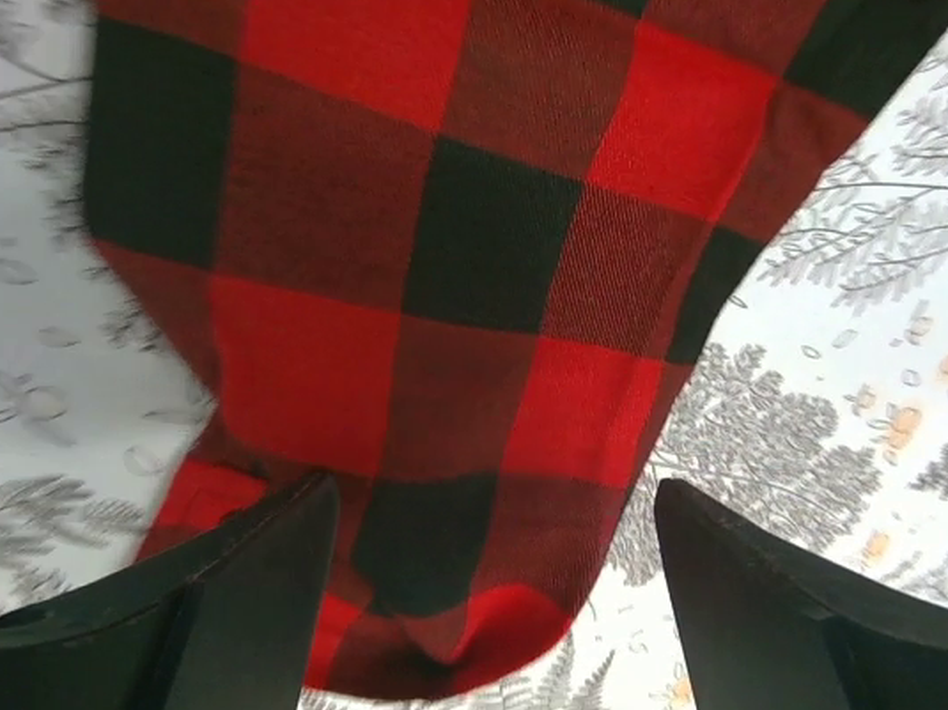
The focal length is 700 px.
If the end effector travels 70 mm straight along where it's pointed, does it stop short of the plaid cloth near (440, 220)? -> no
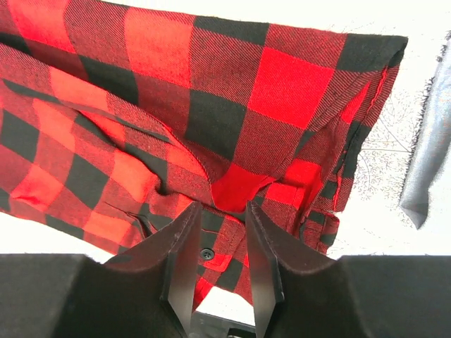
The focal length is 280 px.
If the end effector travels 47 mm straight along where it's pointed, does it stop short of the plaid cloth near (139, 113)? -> yes
